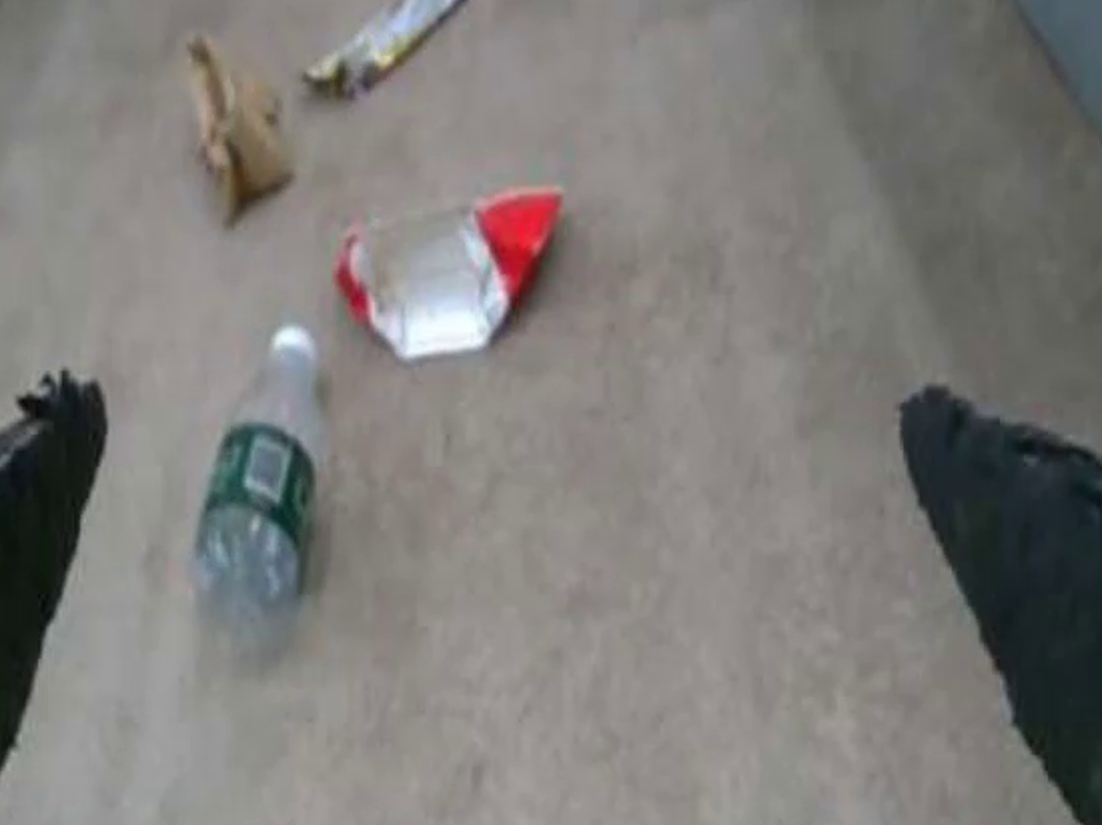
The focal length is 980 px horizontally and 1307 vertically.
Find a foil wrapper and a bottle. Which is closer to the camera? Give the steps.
Foil wrapper: at (385, 41), depth ~ 88.9 cm
Bottle: at (253, 535), depth ~ 53.7 cm
Compare the depths: 53.7 < 88.9
Answer: bottle
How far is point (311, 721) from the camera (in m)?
0.525
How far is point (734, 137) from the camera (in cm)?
67.8
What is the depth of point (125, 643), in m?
0.602
